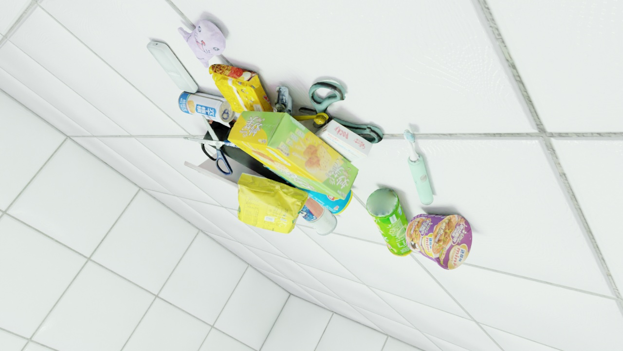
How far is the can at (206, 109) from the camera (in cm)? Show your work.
Edges: (178, 98), (234, 113)
Physical span across the view ~ 12.9 cm
Apparent span = sqrt((234 - 178)**2 + (113 - 98)**2) = 58 px
Focal length ~ 450 px
Depth = focal length * physical span / apparent span = 450 * 12.9 / 58 = 100.1 cm
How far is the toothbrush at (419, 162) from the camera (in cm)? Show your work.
Edges: (405, 130), (429, 204)
Physical span across the view ~ 13.8 cm
Apparent span = sqrt((429 - 405)**2 + (204 - 130)**2) = 78 px
Depth = focal length * physical span / apparent span = 450 * 13.8 / 78 = 79.6 cm
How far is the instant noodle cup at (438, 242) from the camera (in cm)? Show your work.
Edges: (405, 239), (472, 239)
Physical span across the view ~ 13.8 cm
Apparent span = 472 - 405 = 67 px
Depth = focal length * physical span / apparent span = 450 * 13.8 / 67 = 92.7 cm
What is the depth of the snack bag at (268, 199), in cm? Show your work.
Edges: (237, 182), (304, 203)
Physical span across the view ~ 16.7 cm
Apparent span = sqrt((304 - 237)**2 + (203 - 182)**2) = 70 px
Depth = focal length * physical span / apparent span = 450 * 16.7 / 70 = 107.4 cm
